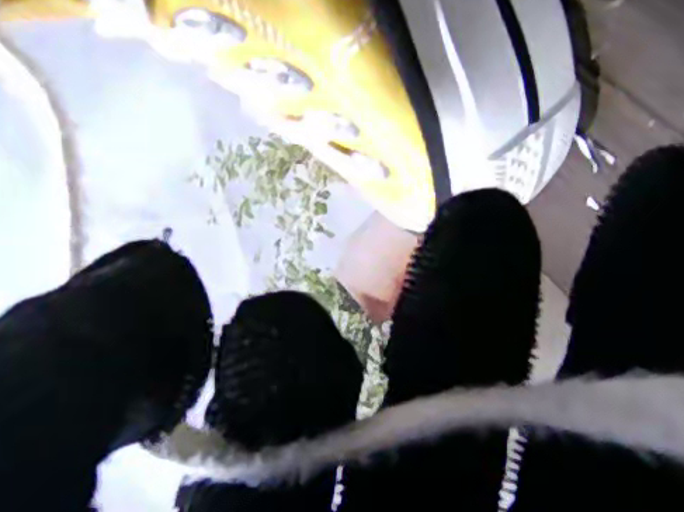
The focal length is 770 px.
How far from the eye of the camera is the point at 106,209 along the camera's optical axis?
2.055ft

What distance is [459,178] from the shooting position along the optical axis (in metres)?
0.14

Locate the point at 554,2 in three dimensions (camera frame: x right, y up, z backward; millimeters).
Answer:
(35, 41, -125)

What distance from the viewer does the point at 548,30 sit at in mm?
127

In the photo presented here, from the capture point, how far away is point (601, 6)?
12.6 centimetres

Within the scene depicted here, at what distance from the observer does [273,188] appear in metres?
0.58

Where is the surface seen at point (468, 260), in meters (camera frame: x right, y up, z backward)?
(0.016, -0.001, -0.099)

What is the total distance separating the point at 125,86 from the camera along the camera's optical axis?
0.65m

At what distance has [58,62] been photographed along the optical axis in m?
0.68

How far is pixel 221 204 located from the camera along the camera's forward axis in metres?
0.59

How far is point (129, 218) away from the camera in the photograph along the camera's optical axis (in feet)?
2.03
